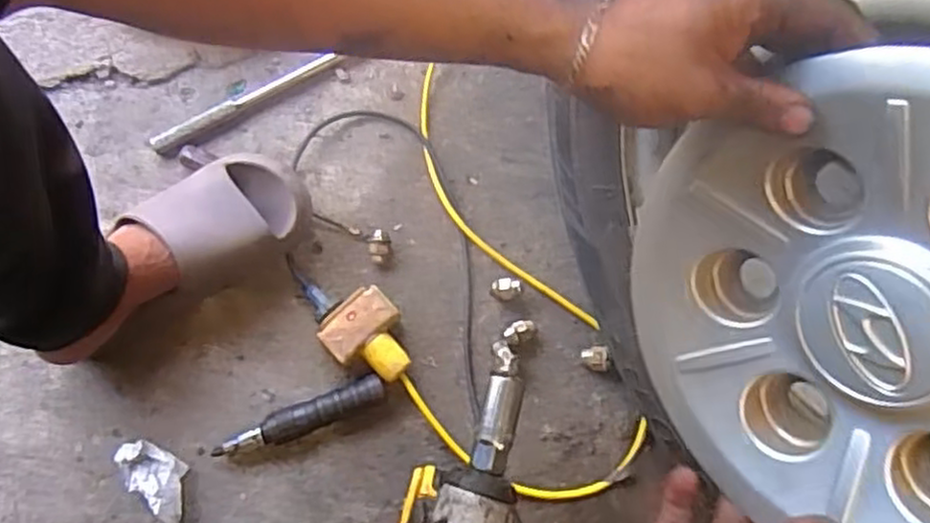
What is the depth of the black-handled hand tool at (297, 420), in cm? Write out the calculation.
Edge pixels: (211, 455), (384, 386)
Physical size across the view ≈ 18.2 cm
Apparent size = √((384 − 211)² + (455 − 386)²) = 186 px
Focal length ≈ 720 px
Distance from the camera = focal length × physical size / apparent size = 720 × 18.2 / 186 = 70.5 cm
